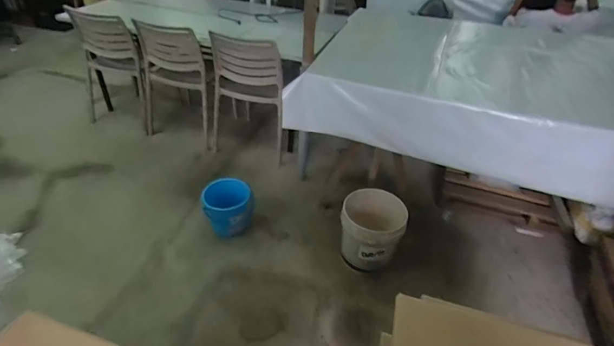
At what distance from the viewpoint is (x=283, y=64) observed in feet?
7.505

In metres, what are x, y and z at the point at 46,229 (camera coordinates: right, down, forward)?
(-1.367, 0.294, 1.934)

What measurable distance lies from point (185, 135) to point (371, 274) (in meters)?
1.620

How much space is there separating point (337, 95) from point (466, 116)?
566 mm

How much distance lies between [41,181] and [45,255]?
52.6 cm

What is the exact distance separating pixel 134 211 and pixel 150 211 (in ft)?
0.292

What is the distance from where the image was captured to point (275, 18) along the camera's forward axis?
247.6cm

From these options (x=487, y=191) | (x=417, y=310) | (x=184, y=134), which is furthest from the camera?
(x=184, y=134)

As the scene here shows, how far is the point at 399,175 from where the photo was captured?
76.66 inches

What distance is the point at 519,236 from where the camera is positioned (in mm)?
1934

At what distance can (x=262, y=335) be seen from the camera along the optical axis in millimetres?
1504

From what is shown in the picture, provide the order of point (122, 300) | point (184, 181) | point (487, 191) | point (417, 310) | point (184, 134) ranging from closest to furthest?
point (417, 310) → point (122, 300) → point (487, 191) → point (184, 181) → point (184, 134)

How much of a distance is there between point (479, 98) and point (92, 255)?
193.6cm

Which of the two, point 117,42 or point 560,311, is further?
point 117,42

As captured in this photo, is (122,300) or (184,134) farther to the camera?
(184,134)

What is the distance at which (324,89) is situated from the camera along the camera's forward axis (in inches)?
66.24

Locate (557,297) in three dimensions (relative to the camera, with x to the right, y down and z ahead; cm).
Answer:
(115.0, 56.9, 168.9)

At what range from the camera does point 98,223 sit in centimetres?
202.9

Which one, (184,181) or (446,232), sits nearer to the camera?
(446,232)

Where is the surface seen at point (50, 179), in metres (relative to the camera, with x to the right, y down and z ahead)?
(-1.485, 0.039, 2.131)

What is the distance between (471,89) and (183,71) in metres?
1.703

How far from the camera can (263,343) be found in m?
1.482

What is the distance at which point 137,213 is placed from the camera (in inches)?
83.46
